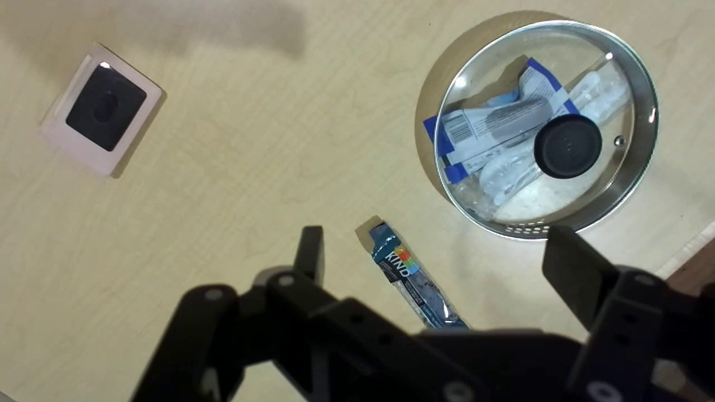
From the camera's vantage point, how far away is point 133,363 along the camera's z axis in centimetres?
50.7

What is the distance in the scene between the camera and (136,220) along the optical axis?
45.3 centimetres

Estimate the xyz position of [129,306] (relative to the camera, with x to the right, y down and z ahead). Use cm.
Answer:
(-27.3, 12.4, 48.4)

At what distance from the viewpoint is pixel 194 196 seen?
443 mm

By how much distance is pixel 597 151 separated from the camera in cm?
33.4

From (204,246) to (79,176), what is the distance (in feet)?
0.49

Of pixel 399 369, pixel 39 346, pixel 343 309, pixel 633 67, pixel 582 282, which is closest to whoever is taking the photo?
pixel 399 369

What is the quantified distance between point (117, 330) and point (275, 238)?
23.2 cm

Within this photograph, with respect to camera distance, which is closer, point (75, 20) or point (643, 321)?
point (643, 321)

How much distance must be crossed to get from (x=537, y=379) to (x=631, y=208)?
43.3 centimetres

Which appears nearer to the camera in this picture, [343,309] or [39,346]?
[343,309]

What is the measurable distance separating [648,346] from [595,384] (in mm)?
22

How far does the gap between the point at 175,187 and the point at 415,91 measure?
27.3cm

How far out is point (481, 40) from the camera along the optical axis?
39.1 centimetres

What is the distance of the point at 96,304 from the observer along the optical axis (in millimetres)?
484

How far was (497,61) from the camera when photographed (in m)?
0.39

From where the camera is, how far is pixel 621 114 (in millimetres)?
405

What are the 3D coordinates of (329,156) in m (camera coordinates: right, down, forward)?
(-0.032, -0.048, 0.426)

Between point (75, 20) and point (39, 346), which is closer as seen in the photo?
point (75, 20)

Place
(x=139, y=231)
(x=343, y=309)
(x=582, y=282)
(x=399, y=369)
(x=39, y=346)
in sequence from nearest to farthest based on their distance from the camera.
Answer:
(x=399, y=369), (x=343, y=309), (x=582, y=282), (x=139, y=231), (x=39, y=346)

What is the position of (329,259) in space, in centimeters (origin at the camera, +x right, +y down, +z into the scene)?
(-3.5, 6.5, 46.0)

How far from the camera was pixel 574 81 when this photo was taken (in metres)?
0.40

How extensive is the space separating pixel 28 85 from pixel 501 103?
472 mm
